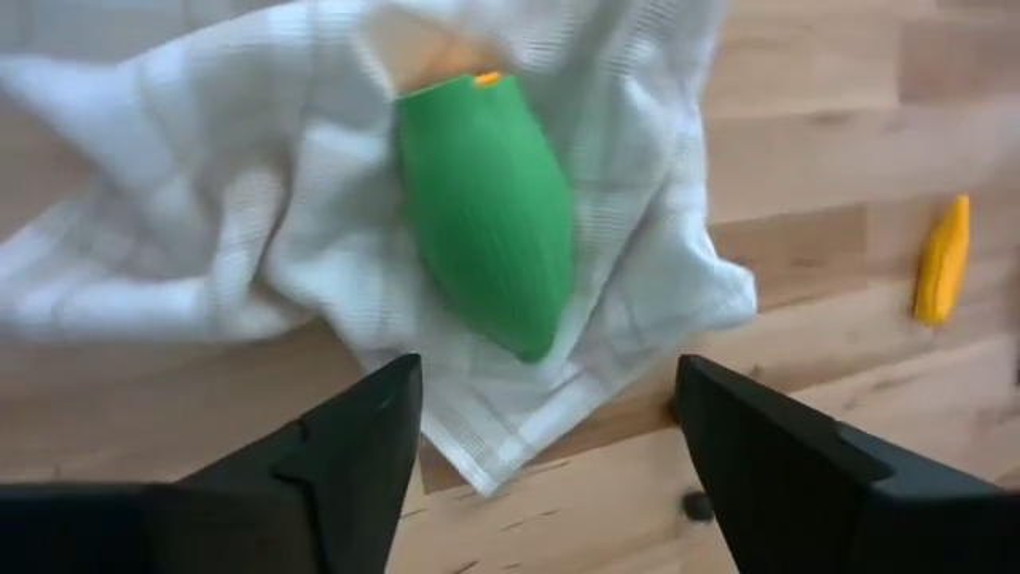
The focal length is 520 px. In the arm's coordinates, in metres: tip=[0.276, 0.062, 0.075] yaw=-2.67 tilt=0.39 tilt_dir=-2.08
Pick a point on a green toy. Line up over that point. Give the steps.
Green toy: pixel (490, 200)
Spot straight below the gripper: (489, 331)
Gap right in the image ~ -0.002 m
Gap up in the image ~ 0.039 m
Image right, in the arm's axes = (cos(yaw), sin(yaw)) = (cos(-2.67), sin(-2.67)) = (-0.891, -0.454)
Image up, in the arm's axes = (-sin(yaw), cos(yaw)) = (0.454, -0.891)
Move = gap right * image right + gap up * image up = -0.002 * (-0.891, -0.454) + 0.039 * (0.454, -0.891) = (0.019, -0.034) m
New position = tip + move = (0.276, 0.062) + (0.019, -0.034) = (0.295, 0.028) m
Length of the move = sqrt(0.019**2 + (-0.034)**2) = 0.039 m
Lined up before the move (within 0.02 m)? 0.039 >= 0.02, so no
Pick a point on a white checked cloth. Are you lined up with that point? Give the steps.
White checked cloth: pixel (231, 236)
Spot straight below the gripper: (489, 331)
Gap right in the image ~ -0.071 m
Gap up in the image ~ 0.030 m
Image right, in the arm's axes = (cos(yaw), sin(yaw)) = (cos(-2.67), sin(-2.67)) = (-0.891, -0.454)
Image up, in the arm's axes = (-sin(yaw), cos(yaw)) = (0.454, -0.891)
Move = gap right * image right + gap up * image up = -0.071 * (-0.891, -0.454) + 0.030 * (0.454, -0.891) = (0.077, 0.006) m
New position = tip + move = (0.276, 0.062) + (0.077, 0.006) = (0.353, 0.068) m
Length of the move = sqrt(0.077**2 + 0.006**2) = 0.077 m
Lined up (within 0.02 m)? 0.077 >= 0.02, so no
